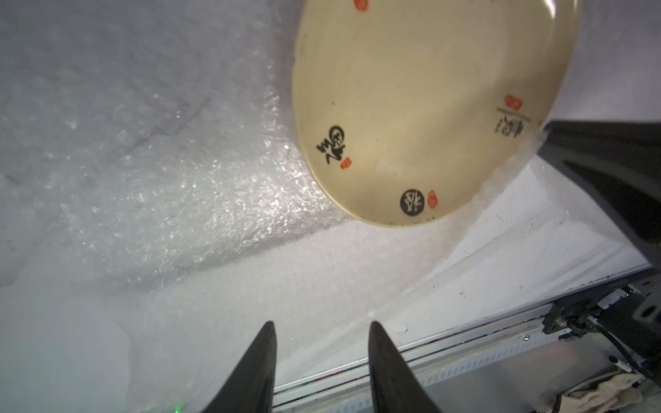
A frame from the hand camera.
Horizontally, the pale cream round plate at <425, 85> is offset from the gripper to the right.
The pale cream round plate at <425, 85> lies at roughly 127 mm from the camera.
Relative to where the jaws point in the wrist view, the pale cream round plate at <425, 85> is 85 mm up.
